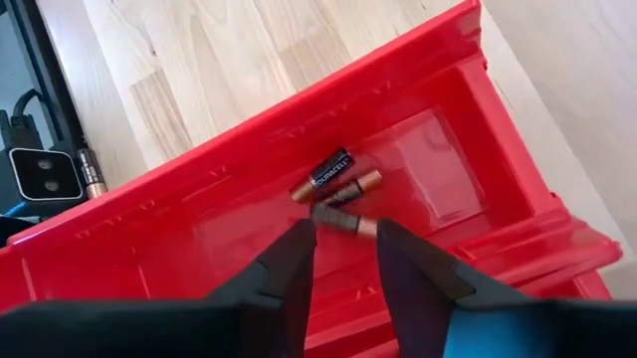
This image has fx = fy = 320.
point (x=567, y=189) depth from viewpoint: 20.2 cm.
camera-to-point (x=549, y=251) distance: 11.8 cm.
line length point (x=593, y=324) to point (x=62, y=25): 40.5 cm.
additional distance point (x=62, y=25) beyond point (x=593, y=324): 26.2 cm.
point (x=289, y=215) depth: 23.7 cm.
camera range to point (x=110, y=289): 23.2 cm.
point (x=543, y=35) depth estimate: 21.0 cm.
